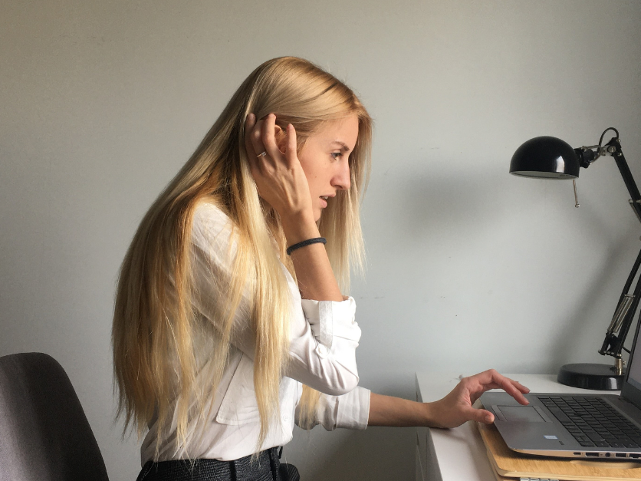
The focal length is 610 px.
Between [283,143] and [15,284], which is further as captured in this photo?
[15,284]

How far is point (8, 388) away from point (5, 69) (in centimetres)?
113

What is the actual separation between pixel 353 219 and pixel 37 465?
0.72m

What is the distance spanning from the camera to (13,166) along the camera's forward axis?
1.68 metres

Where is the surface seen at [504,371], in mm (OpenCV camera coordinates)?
(488, 347, 1626)

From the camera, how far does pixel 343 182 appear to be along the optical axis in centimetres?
107

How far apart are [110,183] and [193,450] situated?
988mm

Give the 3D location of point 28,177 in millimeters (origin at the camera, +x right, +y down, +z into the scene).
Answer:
(-812, -175, 1674)

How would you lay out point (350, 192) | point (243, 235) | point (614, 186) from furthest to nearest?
point (614, 186) → point (350, 192) → point (243, 235)

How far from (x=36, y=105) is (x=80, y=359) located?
0.72 m

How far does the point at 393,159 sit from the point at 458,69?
0.29 metres

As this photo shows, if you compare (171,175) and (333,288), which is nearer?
(333,288)

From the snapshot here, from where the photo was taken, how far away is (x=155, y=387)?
35.5 inches

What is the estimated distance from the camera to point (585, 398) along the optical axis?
3.93 feet

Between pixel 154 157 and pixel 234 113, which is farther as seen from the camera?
pixel 154 157

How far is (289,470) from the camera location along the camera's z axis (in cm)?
113

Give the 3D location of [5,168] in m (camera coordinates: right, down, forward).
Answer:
(-0.88, -0.20, 1.68)

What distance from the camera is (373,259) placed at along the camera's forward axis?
5.38 feet

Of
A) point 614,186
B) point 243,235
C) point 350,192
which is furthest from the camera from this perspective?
point 614,186

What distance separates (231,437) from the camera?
3.00 feet

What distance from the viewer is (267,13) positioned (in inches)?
64.3

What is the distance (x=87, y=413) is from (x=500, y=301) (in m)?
1.19

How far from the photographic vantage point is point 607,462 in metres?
0.87
